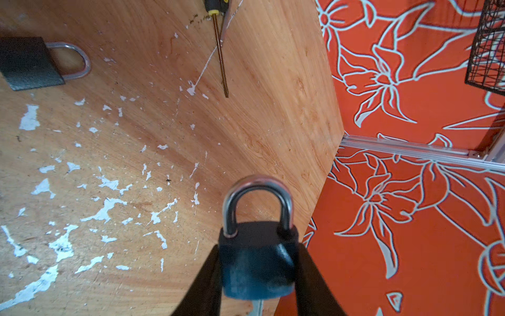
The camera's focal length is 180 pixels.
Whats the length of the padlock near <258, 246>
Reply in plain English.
The object referred to as the padlock near <258, 246> is roughly 5.7 cm long.

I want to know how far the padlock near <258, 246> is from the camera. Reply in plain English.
Measured from the camera, the padlock near <258, 246> is 7.9 cm away.

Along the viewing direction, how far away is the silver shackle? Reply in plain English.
Seen from the camera, the silver shackle lies at a depth of 7.5 cm.

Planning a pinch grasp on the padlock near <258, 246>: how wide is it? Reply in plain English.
The padlock near <258, 246> is roughly 3.7 cm across.

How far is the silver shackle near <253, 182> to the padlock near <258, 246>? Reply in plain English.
Going straight from the silver shackle near <253, 182> to the padlock near <258, 246> covers 2.8 cm.

